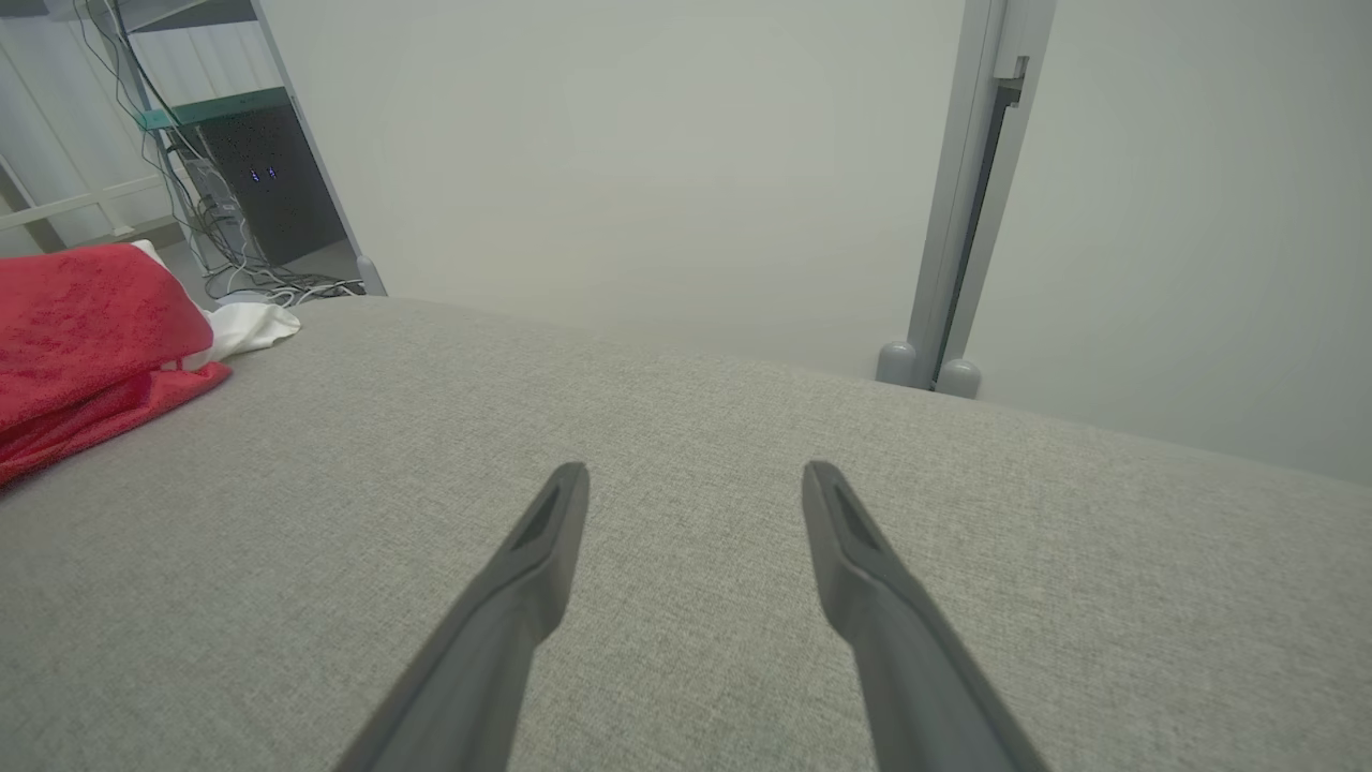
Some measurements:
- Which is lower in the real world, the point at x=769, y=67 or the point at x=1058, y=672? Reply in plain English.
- The point at x=1058, y=672 is lower.
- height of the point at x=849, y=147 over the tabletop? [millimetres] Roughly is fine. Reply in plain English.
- Its height is 85 millimeters.
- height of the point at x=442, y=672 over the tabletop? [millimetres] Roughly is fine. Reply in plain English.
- It's 89 millimeters up.
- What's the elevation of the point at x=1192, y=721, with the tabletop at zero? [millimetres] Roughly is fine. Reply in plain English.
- It's 0 millimeters up.
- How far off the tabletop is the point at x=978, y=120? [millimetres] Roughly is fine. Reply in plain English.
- It's 108 millimeters up.
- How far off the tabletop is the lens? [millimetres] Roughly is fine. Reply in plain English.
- The camera is at 148 millimeters.
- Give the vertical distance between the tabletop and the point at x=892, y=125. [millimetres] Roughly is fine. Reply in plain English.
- It's 103 millimeters up.
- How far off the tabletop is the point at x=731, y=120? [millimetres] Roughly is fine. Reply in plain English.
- It's 110 millimeters up.
